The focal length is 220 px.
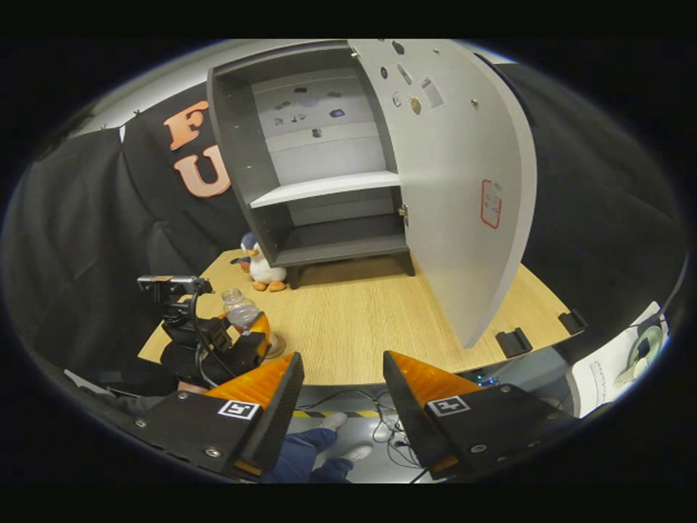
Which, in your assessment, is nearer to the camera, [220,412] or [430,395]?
[220,412]

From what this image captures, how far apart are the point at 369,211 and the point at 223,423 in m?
0.96

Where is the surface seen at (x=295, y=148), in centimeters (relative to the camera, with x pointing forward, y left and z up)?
(73.4, 20.0, 51.3)

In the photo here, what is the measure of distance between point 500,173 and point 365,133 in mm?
750

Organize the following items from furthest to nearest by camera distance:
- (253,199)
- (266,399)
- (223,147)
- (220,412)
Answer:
(253,199), (223,147), (266,399), (220,412)

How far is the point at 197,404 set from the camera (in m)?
0.05

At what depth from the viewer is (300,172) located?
31.65 inches

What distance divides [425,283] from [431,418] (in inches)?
23.49

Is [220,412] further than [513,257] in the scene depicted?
No

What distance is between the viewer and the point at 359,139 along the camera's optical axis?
728mm

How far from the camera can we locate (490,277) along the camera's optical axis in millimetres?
213

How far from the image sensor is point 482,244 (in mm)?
221

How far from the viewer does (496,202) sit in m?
0.17

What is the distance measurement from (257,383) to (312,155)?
0.87 metres

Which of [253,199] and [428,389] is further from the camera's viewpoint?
[253,199]

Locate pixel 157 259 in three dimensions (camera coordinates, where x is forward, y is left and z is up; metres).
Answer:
(0.921, 1.147, 0.049)

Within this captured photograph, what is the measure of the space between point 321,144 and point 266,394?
88.7cm

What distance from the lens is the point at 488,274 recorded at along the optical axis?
219mm

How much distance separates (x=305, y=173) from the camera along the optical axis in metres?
0.81

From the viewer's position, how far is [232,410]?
2.24 inches

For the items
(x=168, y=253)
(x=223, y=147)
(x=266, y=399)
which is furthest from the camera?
(x=168, y=253)

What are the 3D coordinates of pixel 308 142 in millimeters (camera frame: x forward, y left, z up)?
(723, 148, 538)

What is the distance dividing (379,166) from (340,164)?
0.504ft
